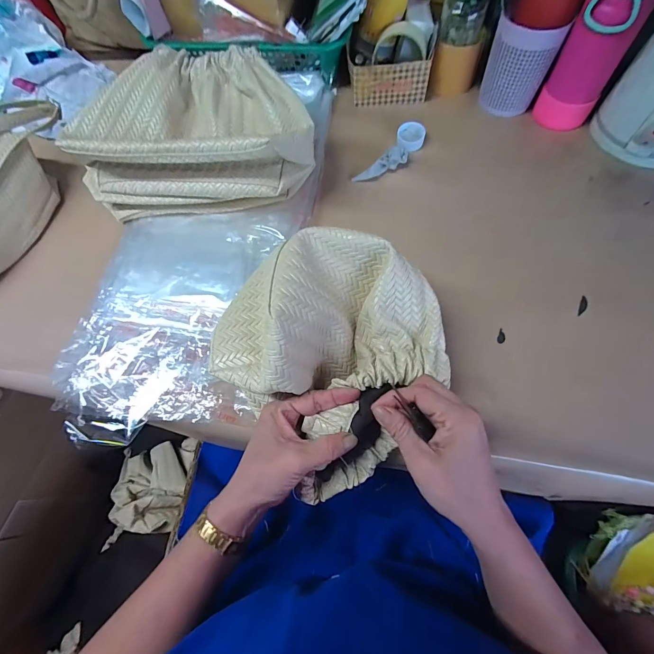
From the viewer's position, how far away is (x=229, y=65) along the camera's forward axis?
0.465 meters

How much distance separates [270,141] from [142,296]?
249 mm

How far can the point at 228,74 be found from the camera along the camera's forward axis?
1.542ft

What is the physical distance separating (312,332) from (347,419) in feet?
0.290

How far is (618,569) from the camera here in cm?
39.8

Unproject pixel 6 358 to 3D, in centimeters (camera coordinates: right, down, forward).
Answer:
(-57.2, 5.7, 60.9)

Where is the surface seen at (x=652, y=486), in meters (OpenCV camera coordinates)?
(0.338, 0.166, 0.355)

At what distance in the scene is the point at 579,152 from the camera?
520 millimetres

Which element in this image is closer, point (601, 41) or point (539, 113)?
point (601, 41)

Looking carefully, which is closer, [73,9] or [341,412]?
[341,412]

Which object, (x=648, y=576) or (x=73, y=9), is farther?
(x=73, y=9)

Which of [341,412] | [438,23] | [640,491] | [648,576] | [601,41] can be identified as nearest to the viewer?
[341,412]

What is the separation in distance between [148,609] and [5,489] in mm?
638

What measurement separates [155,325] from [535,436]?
0.457 meters

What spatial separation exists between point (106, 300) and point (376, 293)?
0.355m

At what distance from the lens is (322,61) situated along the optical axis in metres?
0.559

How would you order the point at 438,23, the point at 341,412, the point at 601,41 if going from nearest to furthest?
the point at 341,412 < the point at 601,41 < the point at 438,23

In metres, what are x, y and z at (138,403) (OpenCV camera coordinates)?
(-0.210, 0.085, 0.380)

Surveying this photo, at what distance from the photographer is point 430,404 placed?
0.272m

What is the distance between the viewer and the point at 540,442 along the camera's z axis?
0.364 meters

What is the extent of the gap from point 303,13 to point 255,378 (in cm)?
69.1

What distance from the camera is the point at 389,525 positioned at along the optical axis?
39.4 centimetres

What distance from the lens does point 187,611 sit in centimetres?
27.2
